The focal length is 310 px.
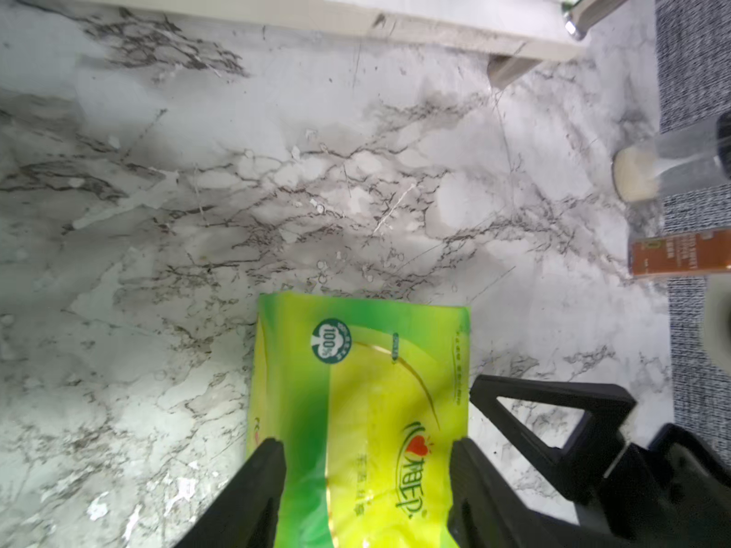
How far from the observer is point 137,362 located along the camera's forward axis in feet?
0.45

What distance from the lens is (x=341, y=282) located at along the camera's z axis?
18.7 centimetres

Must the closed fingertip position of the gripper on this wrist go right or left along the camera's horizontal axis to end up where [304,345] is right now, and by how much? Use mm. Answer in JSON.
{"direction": "left", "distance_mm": 20}

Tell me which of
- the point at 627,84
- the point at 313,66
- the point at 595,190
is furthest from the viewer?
the point at 627,84

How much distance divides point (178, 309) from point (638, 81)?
1.851ft

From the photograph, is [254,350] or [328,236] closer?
[254,350]

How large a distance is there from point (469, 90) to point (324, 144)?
0.459 ft

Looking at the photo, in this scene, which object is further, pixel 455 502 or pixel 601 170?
pixel 601 170

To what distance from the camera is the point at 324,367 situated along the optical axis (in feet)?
0.35

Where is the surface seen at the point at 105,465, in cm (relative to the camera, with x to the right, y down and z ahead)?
(-11.2, 7.7, 12.9)

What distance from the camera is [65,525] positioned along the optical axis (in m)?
0.12

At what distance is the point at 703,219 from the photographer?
42.9 cm

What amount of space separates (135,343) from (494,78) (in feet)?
1.00

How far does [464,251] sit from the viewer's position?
9.44 inches

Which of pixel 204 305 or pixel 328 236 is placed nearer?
pixel 204 305

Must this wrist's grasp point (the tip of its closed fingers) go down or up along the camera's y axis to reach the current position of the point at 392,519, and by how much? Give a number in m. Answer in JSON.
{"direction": "down", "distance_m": 0.032}

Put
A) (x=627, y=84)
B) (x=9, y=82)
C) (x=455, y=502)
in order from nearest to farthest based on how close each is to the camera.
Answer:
(x=455, y=502)
(x=9, y=82)
(x=627, y=84)

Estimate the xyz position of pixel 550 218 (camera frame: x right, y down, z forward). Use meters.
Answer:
(0.176, -0.049, 0.296)

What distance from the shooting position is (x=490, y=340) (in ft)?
0.82

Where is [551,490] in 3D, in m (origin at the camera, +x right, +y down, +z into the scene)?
(0.169, 0.186, 0.280)

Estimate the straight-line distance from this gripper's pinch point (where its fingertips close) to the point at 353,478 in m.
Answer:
0.02

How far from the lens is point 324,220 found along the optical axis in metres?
0.18

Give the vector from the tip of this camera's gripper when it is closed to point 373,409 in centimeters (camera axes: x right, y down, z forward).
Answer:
(0.4, -0.6, 1.7)

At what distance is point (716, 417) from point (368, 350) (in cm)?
53.5

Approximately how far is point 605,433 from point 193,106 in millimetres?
264

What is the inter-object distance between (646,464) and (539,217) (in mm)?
199

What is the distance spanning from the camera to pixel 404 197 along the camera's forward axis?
0.701 feet
